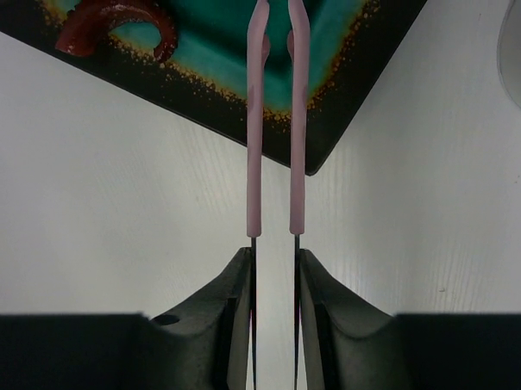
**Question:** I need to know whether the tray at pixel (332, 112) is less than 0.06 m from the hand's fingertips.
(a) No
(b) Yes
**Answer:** (a)

